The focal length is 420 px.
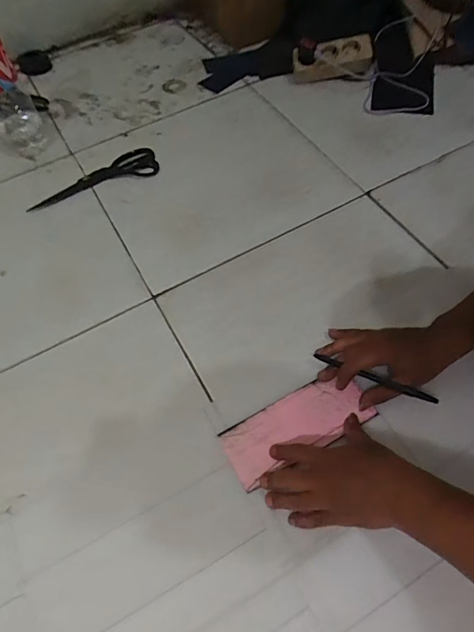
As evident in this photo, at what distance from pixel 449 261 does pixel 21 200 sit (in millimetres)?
720

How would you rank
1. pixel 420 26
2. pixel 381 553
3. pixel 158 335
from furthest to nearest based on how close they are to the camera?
pixel 420 26 > pixel 158 335 > pixel 381 553

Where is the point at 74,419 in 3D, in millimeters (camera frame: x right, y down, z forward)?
(-205, 131, 533)

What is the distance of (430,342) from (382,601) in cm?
27.8

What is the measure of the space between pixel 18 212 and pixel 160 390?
0.44 m

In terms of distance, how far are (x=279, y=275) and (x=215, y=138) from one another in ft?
1.11

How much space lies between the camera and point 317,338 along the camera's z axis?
1.904ft

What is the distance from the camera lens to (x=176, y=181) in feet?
2.52

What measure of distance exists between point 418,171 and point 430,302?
0.28m

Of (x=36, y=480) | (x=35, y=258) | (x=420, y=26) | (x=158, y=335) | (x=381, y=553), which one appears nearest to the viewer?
(x=381, y=553)

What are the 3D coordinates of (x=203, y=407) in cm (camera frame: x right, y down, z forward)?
(-4.3, 11.8, 54.2)

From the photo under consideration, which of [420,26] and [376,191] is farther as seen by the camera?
[420,26]

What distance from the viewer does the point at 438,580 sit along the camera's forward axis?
42.3cm

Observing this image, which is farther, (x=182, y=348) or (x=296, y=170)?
(x=296, y=170)

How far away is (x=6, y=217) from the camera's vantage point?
731 mm

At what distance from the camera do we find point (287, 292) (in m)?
0.61

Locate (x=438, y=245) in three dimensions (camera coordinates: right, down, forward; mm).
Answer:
(312, -109, 652)

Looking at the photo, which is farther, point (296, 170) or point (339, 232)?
point (296, 170)

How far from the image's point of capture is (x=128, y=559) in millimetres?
448

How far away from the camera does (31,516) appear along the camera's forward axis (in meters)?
0.49

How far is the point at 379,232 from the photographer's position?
0.67 metres

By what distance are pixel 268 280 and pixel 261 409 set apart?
0.642ft

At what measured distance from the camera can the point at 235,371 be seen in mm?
560
